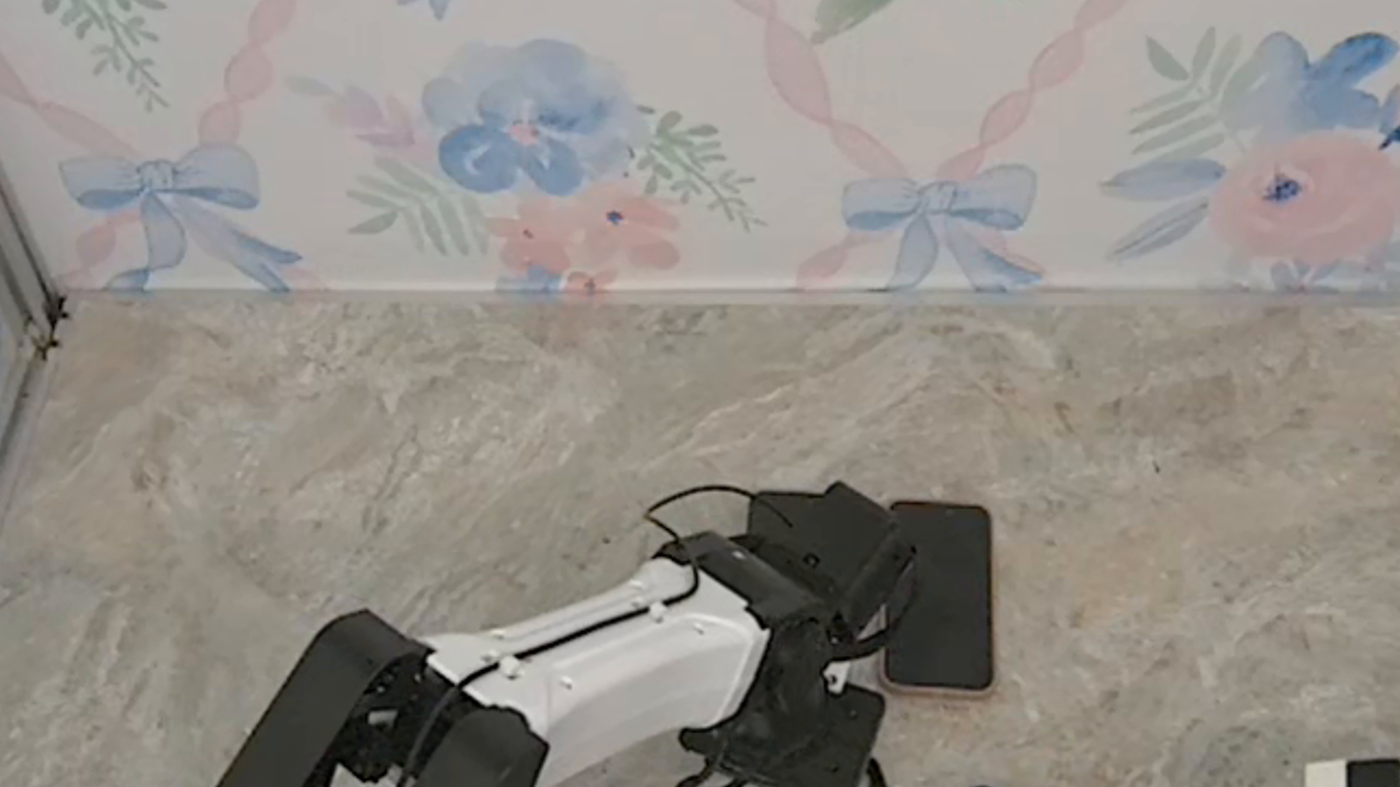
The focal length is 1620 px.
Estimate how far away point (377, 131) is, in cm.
114.9
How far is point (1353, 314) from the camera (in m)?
1.24
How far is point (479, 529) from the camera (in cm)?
110.2
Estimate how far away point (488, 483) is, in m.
1.13
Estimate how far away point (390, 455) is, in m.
1.14
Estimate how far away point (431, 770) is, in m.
0.54
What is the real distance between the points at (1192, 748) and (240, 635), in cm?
60.7
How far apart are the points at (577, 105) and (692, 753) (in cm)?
62.6
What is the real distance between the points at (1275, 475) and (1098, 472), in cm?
12.3
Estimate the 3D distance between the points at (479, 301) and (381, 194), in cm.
10.7
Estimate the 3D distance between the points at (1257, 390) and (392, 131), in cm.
65.2
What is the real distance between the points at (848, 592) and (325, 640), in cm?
31.7
